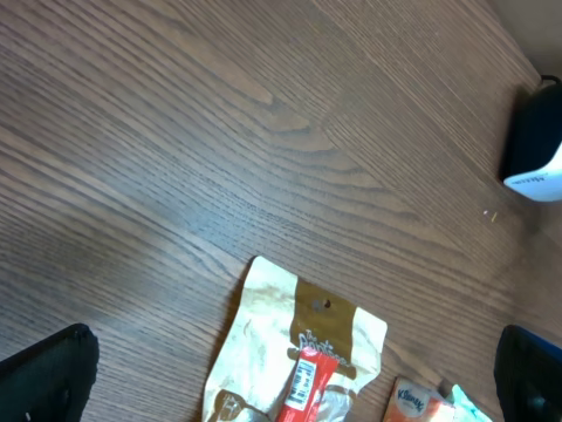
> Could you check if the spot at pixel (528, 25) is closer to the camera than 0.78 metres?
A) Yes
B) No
A
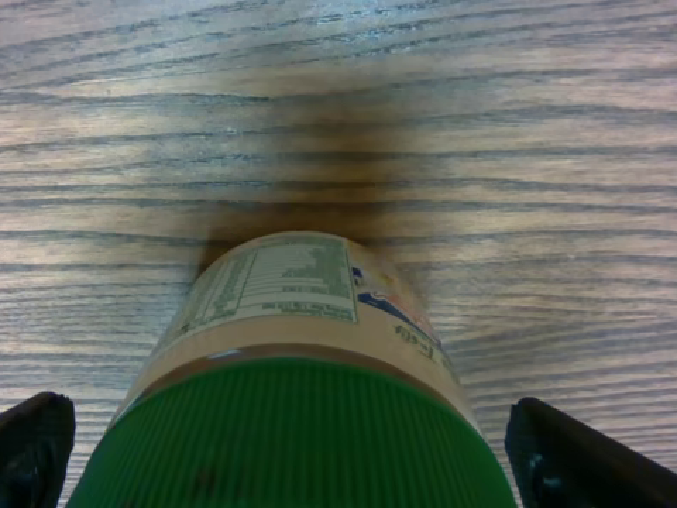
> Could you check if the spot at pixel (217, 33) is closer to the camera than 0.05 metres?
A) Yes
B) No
B
